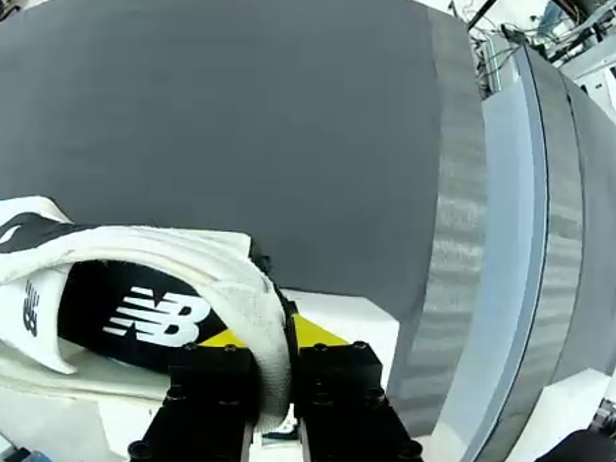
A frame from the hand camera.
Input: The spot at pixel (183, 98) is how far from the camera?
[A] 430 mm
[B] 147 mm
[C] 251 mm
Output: A
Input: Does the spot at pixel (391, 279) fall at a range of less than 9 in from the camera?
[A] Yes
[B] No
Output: B
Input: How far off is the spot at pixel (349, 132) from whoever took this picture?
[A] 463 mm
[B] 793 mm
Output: A
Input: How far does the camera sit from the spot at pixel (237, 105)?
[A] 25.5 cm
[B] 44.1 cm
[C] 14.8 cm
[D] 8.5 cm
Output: B
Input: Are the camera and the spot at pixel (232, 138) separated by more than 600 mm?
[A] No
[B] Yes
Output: A
